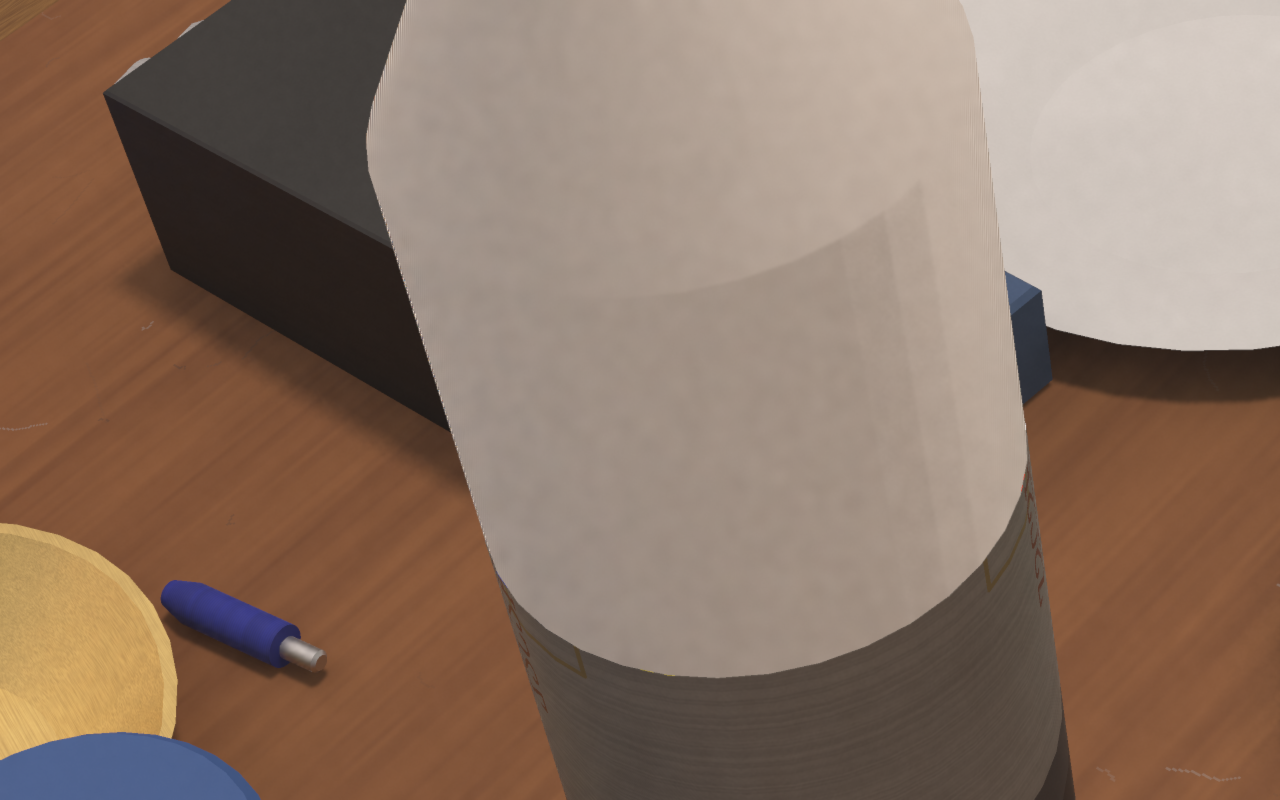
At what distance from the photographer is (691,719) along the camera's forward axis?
463mm

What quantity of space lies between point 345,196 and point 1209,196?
0.687 ft

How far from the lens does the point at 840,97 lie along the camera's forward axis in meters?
0.401

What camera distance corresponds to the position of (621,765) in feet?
1.580

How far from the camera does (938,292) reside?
423 mm

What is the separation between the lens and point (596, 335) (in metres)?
0.408

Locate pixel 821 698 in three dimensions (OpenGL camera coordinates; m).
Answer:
(0.027, -0.045, -0.458)

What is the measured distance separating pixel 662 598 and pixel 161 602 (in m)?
0.282

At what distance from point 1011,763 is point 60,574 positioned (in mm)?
277

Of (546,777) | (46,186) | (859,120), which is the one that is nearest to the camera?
(859,120)

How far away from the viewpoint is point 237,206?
2.428 feet

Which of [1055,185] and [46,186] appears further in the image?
[46,186]

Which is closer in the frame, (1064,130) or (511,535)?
(511,535)

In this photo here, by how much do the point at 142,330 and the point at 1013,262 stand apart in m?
0.226

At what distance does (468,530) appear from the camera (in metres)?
0.708

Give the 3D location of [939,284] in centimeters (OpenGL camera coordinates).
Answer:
(4.2, 1.6, -42.3)

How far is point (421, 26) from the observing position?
1.356ft

